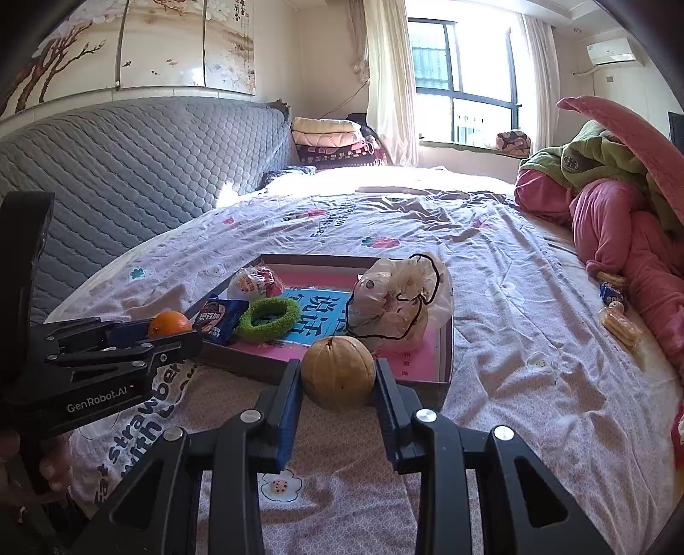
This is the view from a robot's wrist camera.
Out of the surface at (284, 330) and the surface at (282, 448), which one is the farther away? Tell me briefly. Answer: Looks like the surface at (284, 330).
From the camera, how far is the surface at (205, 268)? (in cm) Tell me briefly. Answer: Estimated at 44.9 cm.
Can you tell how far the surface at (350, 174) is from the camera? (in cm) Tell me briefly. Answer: About 123.8 cm.
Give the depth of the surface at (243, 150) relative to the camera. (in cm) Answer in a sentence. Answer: I'd estimate 114.7 cm.
